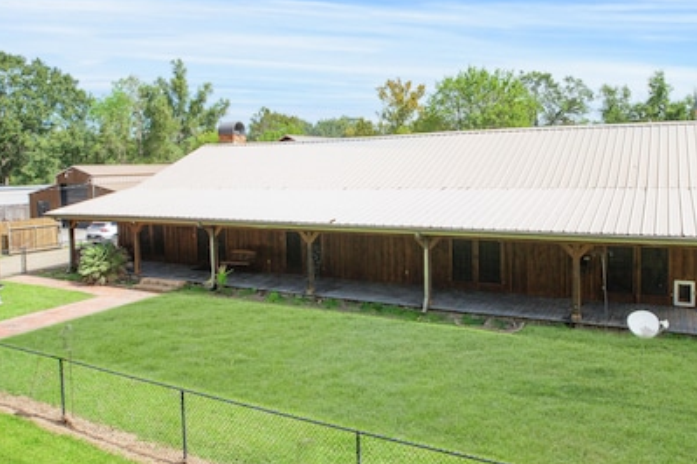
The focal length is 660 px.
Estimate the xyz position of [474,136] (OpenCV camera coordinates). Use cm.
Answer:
(419, -316, 2172)

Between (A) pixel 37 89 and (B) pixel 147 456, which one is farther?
(A) pixel 37 89

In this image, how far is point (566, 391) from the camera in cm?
1048

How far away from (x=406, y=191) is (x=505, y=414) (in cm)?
1044

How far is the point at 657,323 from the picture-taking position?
43.3 feet

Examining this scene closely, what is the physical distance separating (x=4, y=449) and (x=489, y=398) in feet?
23.0

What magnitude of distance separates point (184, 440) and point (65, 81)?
67.7 m

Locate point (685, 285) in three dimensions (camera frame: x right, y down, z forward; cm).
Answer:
(799, 126, 1532)

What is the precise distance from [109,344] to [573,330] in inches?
389

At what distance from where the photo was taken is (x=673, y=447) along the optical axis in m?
8.40

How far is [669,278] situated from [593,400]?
6835mm

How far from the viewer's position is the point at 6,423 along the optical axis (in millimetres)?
10080

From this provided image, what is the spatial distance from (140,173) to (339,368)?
33.1 metres

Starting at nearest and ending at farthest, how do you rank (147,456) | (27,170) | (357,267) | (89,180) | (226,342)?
(147,456) < (226,342) < (357,267) < (89,180) < (27,170)

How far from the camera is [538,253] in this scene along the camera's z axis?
55.1ft

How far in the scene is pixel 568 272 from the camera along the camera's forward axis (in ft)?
54.4

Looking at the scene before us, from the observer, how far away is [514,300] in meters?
16.6

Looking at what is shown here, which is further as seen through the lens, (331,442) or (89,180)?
(89,180)

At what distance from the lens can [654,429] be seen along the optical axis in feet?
29.4

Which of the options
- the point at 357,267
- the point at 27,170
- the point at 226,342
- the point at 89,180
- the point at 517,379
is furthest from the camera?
the point at 27,170

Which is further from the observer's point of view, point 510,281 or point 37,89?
point 37,89

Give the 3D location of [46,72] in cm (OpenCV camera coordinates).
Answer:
(-2969, -1574, 6590)

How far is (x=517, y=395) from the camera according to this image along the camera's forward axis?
10.4 metres
